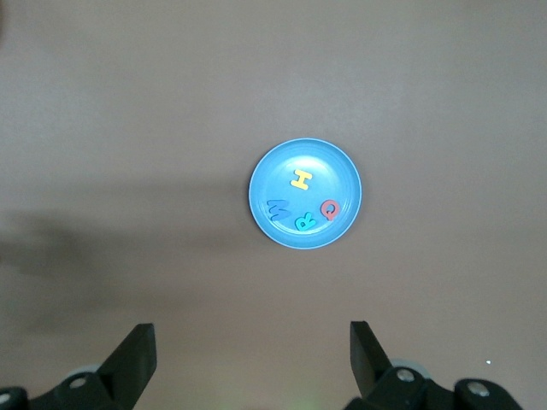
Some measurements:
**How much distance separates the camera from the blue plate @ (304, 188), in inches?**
Approximately 23.4 inches.

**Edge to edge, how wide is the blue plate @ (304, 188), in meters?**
Approximately 0.197 meters.

